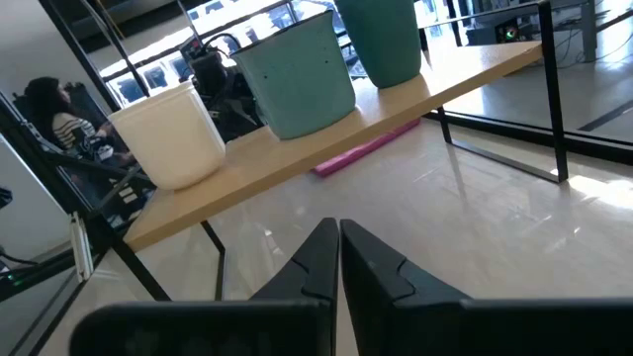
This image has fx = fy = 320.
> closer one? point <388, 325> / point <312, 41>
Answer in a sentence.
Point <388, 325> is closer to the camera.
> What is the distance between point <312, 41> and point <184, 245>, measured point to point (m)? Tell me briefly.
Somewhere around 0.417 m.
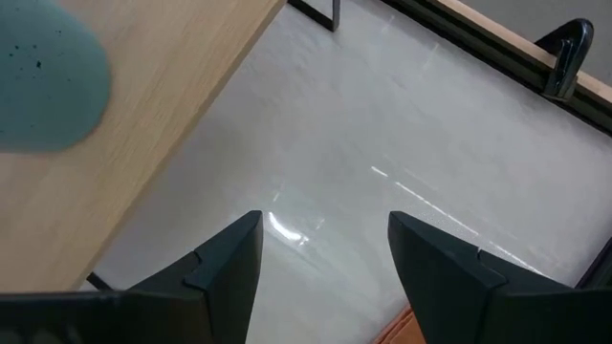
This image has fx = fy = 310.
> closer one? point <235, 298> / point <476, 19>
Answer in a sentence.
Point <235, 298> is closer to the camera.
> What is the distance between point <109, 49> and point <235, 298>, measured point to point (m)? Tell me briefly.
Somewhere around 0.213 m.
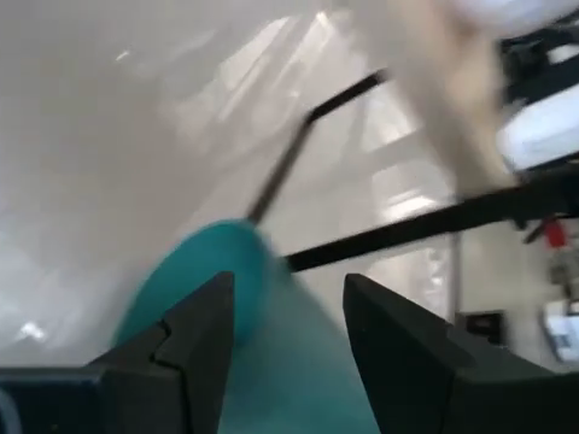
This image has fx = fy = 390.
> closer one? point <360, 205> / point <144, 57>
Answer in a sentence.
Point <144, 57> is closer to the camera.
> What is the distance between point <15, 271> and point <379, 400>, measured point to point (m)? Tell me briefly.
Somewhere around 0.145 m.
